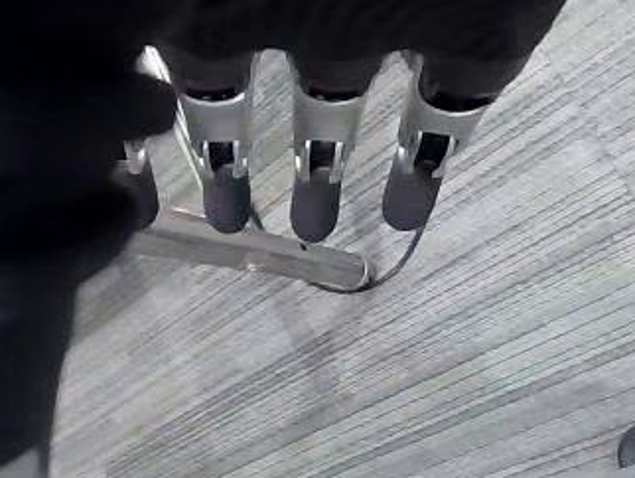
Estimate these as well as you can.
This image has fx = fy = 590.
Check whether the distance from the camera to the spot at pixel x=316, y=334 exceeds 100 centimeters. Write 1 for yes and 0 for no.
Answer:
0
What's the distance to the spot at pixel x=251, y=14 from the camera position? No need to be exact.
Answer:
8 centimeters from the camera.
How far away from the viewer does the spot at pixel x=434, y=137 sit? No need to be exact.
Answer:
Estimated at 14 centimeters.
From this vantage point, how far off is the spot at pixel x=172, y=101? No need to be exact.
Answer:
7 centimeters, roughly.
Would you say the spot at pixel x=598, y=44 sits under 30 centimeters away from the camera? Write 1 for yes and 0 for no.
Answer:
0
